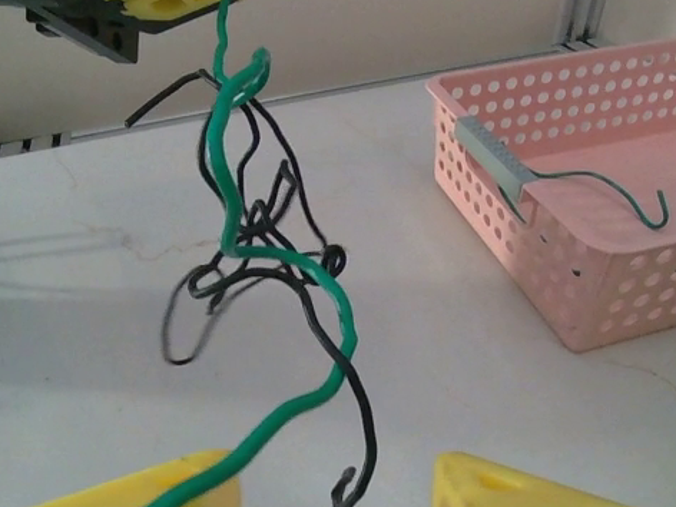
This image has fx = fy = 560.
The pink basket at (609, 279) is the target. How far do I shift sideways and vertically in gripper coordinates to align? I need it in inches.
right 5.1, then down 1.9
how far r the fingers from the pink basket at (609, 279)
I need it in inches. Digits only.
8.7
